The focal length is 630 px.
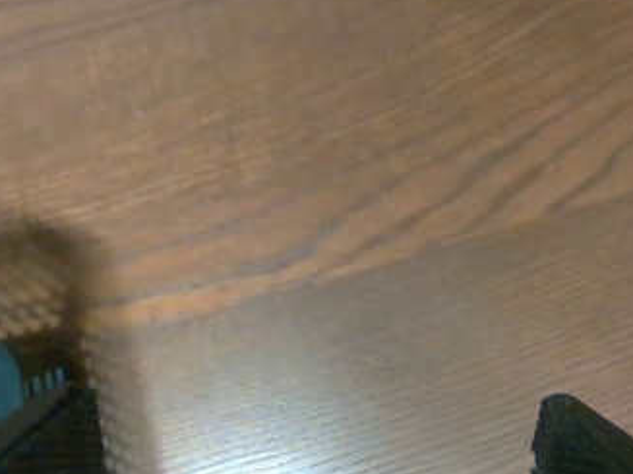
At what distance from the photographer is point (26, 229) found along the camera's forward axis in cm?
40.2

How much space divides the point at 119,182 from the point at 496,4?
26.1cm

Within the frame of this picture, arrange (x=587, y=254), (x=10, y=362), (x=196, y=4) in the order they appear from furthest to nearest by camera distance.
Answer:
(x=196, y=4) → (x=587, y=254) → (x=10, y=362)

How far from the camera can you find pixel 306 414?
0.38m

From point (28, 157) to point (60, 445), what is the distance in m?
0.36

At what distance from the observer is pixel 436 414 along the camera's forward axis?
37.5 centimetres

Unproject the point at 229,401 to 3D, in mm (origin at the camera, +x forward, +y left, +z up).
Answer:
(386, 53, -100)

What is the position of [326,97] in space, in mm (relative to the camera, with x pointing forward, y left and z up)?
(388, -6, 87)

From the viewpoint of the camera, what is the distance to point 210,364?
1.273 ft

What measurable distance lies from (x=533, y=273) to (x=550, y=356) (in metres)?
0.05

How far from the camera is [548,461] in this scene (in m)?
0.09

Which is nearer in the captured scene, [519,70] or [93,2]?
[519,70]

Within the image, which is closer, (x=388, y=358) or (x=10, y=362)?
(x=10, y=362)

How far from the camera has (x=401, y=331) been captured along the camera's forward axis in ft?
1.24

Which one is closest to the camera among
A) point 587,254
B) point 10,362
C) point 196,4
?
point 10,362

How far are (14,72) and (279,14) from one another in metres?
0.18

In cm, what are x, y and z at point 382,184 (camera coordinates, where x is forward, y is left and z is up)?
(38.3, -4.0, 3.2)

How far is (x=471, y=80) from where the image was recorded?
38.0cm

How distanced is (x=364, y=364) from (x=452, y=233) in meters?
0.09

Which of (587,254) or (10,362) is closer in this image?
(10,362)

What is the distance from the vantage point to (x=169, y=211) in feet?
1.29

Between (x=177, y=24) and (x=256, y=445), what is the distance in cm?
26.9

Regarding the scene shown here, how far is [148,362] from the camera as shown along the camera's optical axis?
391 millimetres
